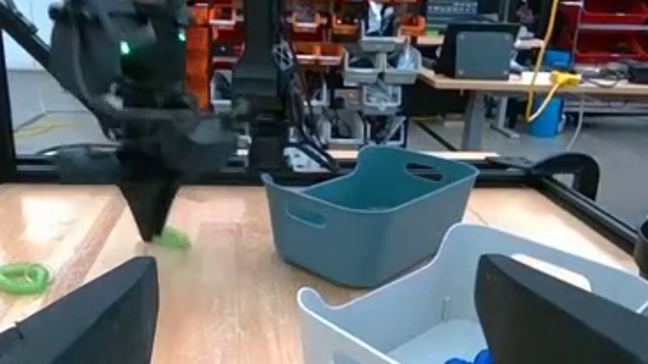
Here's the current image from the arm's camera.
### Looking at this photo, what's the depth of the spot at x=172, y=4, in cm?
The depth is 44.2 centimeters.

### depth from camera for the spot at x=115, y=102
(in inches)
I'd estimate 16.8 inches.

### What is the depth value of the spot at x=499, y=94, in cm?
It's about 229.3 centimeters away.

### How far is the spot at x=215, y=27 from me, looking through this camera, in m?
Roughly 2.413 meters.

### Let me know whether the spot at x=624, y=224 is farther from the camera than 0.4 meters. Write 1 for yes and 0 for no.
1

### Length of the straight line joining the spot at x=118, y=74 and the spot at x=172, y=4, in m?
Best guess: 0.078 meters.

